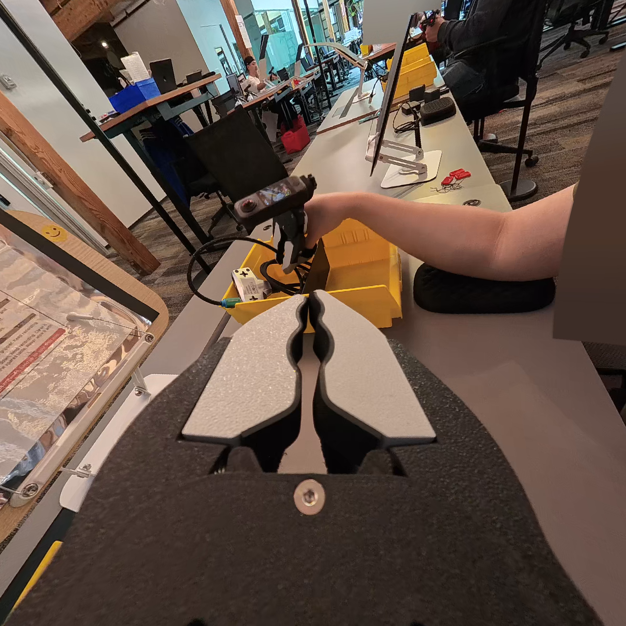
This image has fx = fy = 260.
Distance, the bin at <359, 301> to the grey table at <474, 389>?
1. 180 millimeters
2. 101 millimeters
1.
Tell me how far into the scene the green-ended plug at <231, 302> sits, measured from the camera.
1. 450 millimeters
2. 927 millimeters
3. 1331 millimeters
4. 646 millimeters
1.
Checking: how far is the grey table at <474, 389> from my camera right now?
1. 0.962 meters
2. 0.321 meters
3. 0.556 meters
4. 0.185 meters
2.
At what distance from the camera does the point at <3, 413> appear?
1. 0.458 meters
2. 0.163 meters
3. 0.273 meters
3.
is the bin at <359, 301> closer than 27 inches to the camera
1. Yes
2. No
1.
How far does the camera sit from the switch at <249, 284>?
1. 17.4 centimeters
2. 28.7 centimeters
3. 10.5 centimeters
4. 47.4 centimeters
4.
